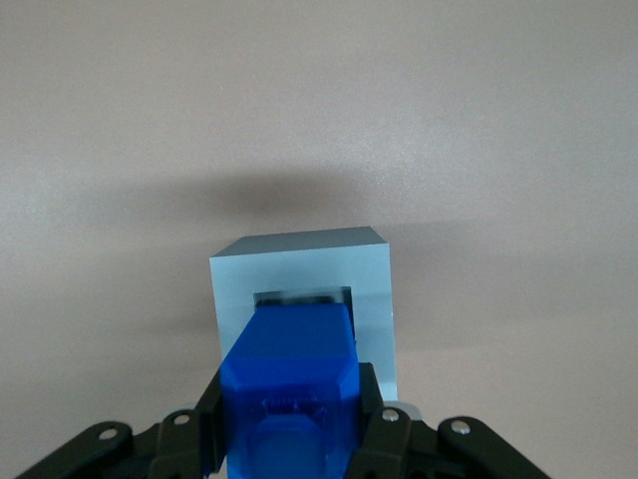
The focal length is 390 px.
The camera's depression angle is 82 deg.
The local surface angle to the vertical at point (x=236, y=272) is 88 deg.
